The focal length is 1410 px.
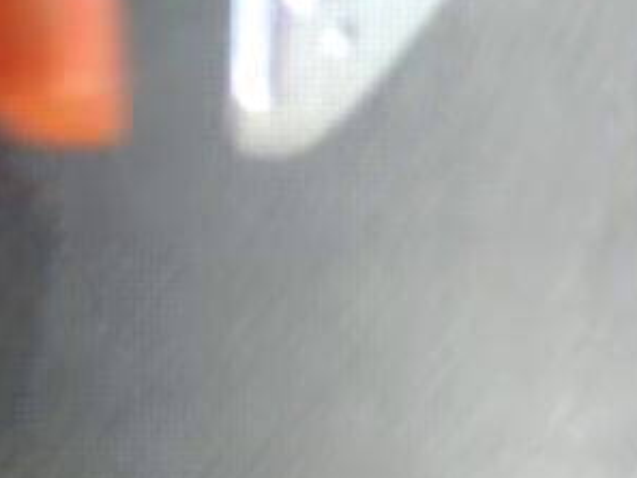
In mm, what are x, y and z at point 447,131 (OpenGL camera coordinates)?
(11, 9, -126)

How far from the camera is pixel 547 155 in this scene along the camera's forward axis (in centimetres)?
12.6

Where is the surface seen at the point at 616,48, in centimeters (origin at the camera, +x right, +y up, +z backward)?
(2.7, 1.7, -12.7)

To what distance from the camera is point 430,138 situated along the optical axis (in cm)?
12.6

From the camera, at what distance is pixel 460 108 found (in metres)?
0.126

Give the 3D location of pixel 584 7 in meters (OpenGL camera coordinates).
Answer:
(0.024, 0.021, -0.127)

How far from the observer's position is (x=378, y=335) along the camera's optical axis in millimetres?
125

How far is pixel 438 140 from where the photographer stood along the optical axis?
126 millimetres

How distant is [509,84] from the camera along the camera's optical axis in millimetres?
126

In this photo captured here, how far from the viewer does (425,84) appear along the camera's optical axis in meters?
0.126

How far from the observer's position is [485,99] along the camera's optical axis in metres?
0.126

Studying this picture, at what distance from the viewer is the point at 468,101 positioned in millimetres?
126
